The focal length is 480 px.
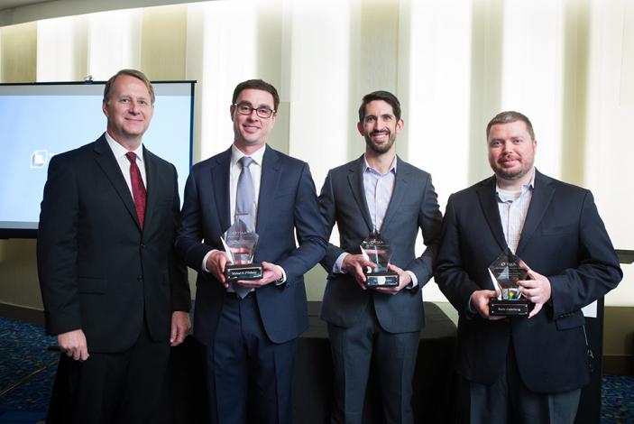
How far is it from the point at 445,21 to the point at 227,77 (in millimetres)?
2191

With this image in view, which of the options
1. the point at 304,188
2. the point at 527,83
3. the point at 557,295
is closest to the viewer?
the point at 557,295

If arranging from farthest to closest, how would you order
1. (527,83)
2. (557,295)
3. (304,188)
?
(527,83) → (304,188) → (557,295)

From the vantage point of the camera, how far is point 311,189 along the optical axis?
7.20 ft

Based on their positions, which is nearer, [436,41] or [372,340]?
[372,340]

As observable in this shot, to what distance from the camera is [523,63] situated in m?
4.35

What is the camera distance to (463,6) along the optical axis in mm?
4434

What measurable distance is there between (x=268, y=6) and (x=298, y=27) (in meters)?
0.40

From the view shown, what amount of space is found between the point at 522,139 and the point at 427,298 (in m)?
2.97

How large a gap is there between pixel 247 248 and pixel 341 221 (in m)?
0.64

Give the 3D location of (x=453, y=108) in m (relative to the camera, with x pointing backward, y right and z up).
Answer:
(-4.49, 1.28, 0.97)

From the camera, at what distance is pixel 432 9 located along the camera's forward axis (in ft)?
14.7

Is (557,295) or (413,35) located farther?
(413,35)

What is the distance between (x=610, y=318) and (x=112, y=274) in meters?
4.23

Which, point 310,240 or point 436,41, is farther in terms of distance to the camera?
point 436,41

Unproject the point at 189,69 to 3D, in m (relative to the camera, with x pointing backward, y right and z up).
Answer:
(-4.97, -1.32, 1.48)

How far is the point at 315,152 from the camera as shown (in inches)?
185

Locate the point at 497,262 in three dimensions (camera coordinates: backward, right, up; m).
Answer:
(-1.84, 0.69, -0.20)

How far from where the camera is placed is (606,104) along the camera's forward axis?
4.18 metres

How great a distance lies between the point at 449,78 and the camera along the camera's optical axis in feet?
14.7

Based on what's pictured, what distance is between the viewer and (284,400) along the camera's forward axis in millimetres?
2035

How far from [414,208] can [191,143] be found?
2587 millimetres

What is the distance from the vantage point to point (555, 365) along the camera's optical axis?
1844 millimetres
